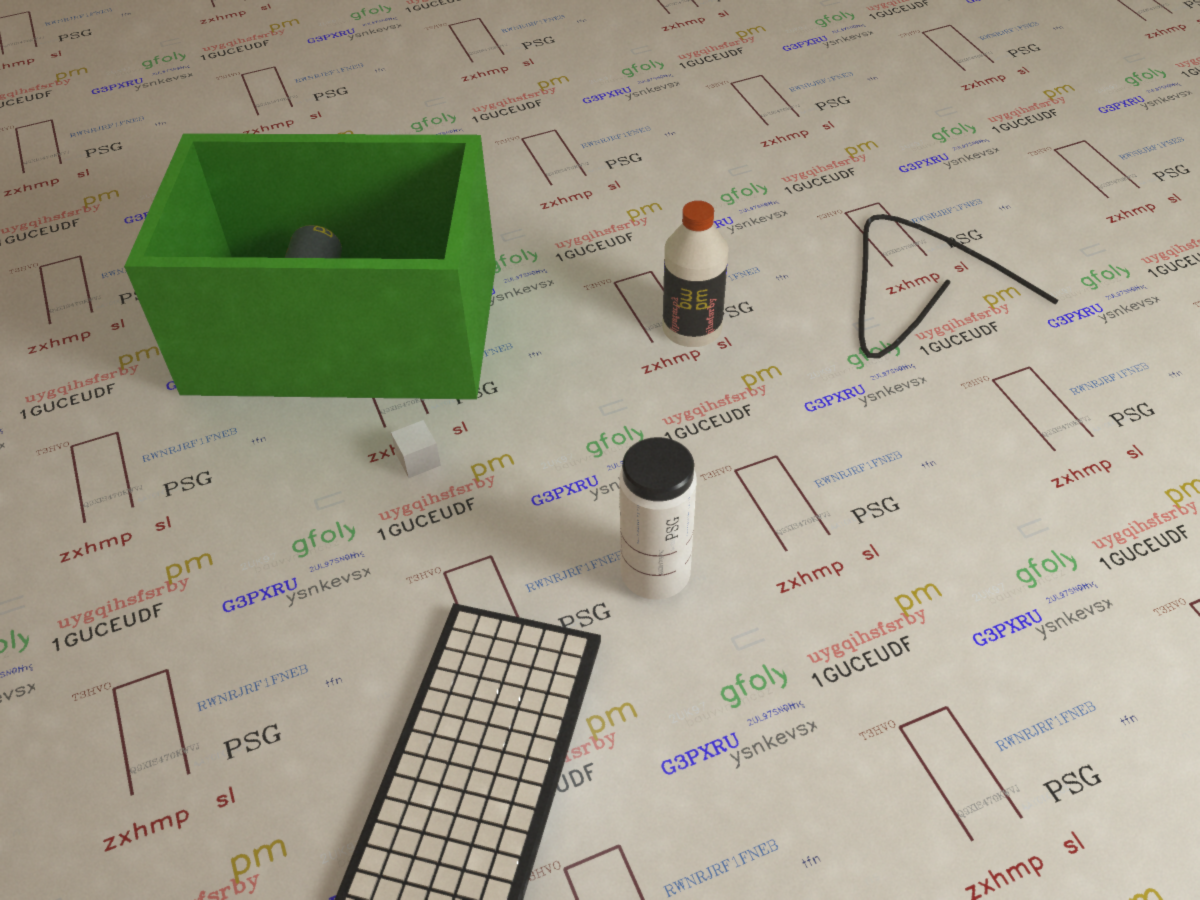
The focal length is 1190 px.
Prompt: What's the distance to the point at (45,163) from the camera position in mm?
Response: Approximately 1447 mm.

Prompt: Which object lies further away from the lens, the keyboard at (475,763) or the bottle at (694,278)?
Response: The bottle.

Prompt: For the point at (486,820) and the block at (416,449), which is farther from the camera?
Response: The block at (416,449).

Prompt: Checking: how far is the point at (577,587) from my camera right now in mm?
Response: Approximately 1035 mm.

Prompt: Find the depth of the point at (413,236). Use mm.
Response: Approximately 1264 mm.

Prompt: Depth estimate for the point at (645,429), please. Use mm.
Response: Approximately 1150 mm.

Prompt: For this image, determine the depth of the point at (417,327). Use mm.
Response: Approximately 1107 mm.

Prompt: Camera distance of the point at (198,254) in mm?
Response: Approximately 1201 mm.

